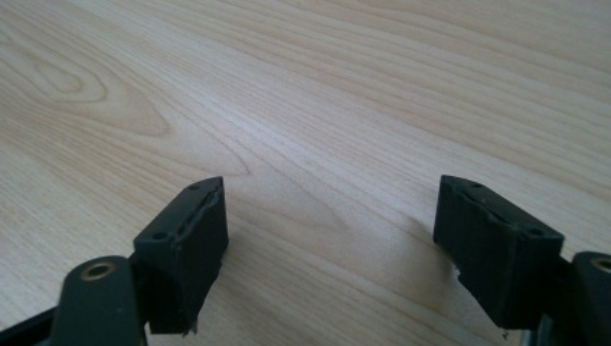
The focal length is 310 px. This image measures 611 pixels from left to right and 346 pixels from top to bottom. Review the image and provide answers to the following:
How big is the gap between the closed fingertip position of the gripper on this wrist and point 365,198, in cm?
1.3

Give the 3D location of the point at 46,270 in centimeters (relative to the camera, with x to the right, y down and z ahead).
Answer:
(-8.2, 3.1, 9.9)

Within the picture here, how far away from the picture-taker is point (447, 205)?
0.082 meters

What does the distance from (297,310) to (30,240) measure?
0.301 ft

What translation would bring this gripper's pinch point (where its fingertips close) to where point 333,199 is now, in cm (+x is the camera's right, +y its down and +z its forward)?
(0.1, 0.3, 0.0)

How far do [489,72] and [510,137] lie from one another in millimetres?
38

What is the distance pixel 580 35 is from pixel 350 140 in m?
0.139

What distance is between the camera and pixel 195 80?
0.141 m

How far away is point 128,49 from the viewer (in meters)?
0.151

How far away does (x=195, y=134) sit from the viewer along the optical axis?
0.414 ft

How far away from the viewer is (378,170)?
0.119 m

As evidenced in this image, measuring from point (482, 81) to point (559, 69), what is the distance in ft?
0.133

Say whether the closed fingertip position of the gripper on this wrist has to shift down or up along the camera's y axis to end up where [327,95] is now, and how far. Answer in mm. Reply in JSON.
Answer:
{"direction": "up", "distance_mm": 40}

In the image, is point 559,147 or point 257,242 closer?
point 257,242

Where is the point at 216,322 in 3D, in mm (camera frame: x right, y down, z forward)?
(-26, 44, 92)

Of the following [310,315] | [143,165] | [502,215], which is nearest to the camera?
[502,215]

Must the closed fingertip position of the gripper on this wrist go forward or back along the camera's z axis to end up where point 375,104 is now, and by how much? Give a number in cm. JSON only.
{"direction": "forward", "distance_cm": 2.3}

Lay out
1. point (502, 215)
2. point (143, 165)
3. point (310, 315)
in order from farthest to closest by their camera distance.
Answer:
point (143, 165)
point (310, 315)
point (502, 215)

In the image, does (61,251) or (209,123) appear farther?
(209,123)

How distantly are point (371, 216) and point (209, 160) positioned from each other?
0.064m

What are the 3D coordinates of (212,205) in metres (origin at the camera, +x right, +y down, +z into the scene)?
(-0.023, 0.008, 0.077)

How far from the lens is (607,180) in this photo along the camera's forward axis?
118 mm

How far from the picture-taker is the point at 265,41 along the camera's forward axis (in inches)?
6.12

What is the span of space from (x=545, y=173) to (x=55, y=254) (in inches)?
6.96

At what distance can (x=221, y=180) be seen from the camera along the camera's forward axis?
8.7cm

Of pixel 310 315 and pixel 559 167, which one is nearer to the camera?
pixel 310 315

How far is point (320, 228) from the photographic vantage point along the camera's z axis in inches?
4.22
